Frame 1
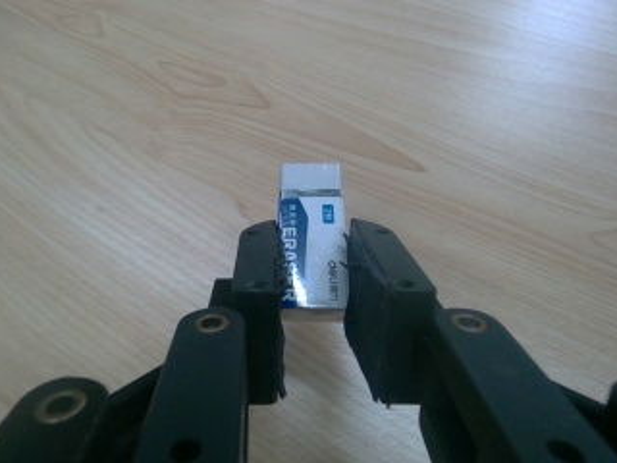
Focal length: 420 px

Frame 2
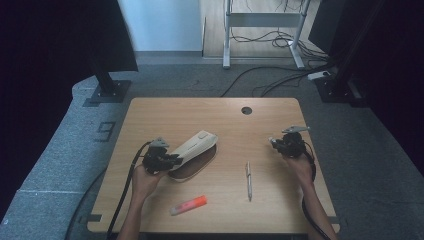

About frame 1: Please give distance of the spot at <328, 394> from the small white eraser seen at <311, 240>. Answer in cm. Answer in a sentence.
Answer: The small white eraser seen at <311, 240> lies at a distance from the spot at <328, 394> of about 5.9 cm.
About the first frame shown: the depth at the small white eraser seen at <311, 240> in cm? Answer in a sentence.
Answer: The depth of the small white eraser seen at <311, 240> is 9.6 cm.
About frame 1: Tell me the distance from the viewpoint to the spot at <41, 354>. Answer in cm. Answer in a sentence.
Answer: From the lens, the spot at <41, 354> is about 13.0 cm away.
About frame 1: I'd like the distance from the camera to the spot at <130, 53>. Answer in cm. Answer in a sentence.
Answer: Relative to the camera, the spot at <130, 53> sits at a depth of 19.9 cm.
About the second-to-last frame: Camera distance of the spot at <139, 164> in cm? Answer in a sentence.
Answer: The range from the camera to the spot at <139, 164> is 16.8 cm.
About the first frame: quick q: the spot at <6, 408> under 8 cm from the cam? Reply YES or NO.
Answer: NO
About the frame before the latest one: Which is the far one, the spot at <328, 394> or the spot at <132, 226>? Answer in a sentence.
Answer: From the camera's viewpoint, the farther of the spot at <328, 394> and the spot at <132, 226> is the spot at <132, 226>.
